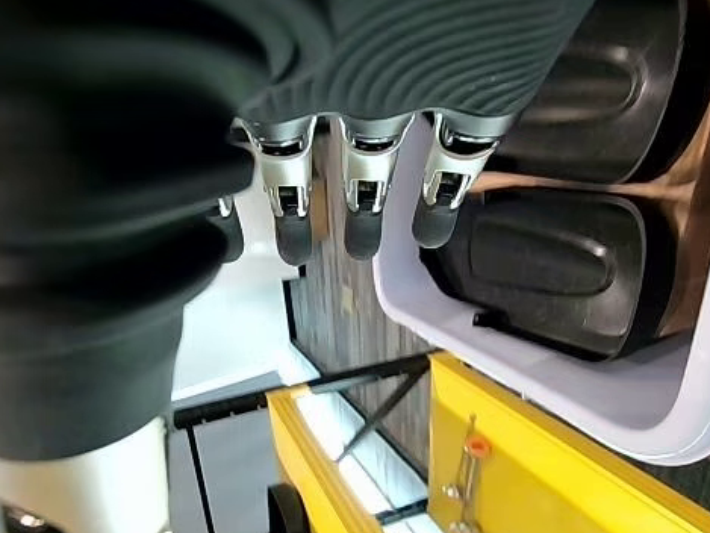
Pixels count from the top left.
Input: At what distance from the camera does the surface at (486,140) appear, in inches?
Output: About 5.0 inches from the camera.
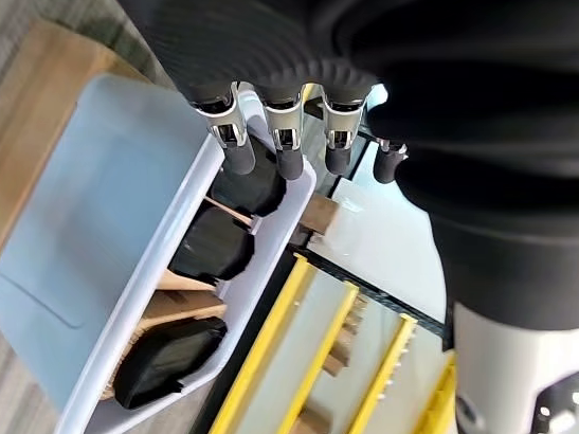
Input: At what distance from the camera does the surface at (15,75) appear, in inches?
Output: About 19.3 inches from the camera.
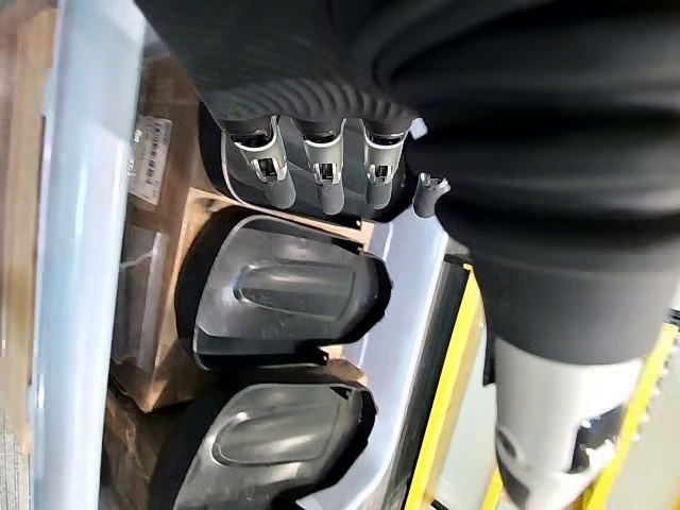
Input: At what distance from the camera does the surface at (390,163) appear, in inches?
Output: About 6.0 inches from the camera.
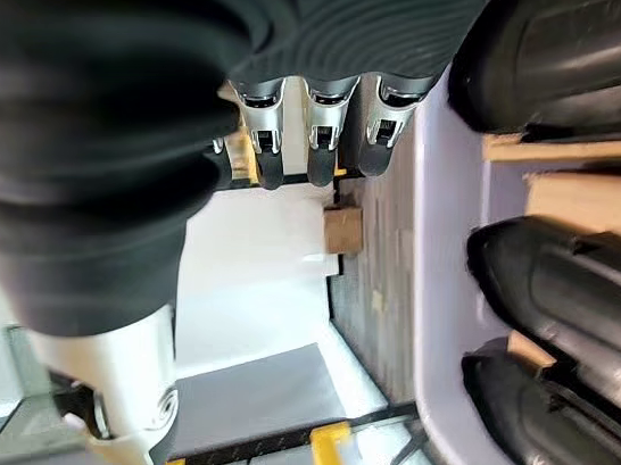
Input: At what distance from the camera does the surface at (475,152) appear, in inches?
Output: About 14.9 inches from the camera.
